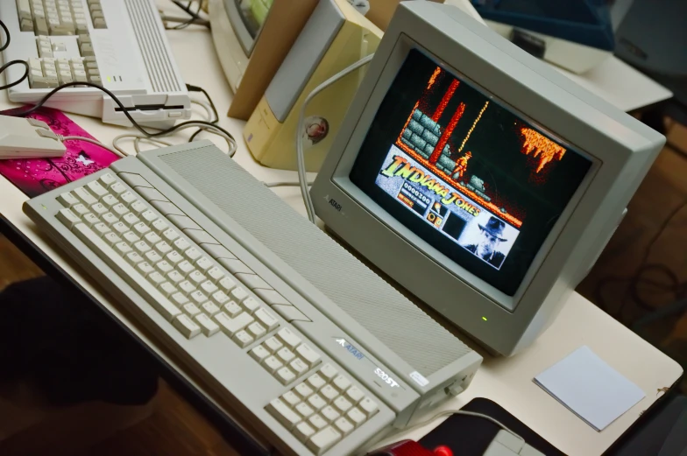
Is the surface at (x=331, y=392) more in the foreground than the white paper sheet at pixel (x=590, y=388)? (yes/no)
yes

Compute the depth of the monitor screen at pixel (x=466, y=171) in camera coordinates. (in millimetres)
Roughly 1196 millimetres from the viewpoint.

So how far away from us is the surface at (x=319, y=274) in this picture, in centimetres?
It's roughly 118.2 centimetres from the lens.

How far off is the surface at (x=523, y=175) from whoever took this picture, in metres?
I'd estimate 1.162 metres.

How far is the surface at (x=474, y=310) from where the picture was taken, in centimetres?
I'd say 121.2 centimetres.

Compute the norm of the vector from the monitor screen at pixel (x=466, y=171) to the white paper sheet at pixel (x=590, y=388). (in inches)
Best guess: 11.4 inches.

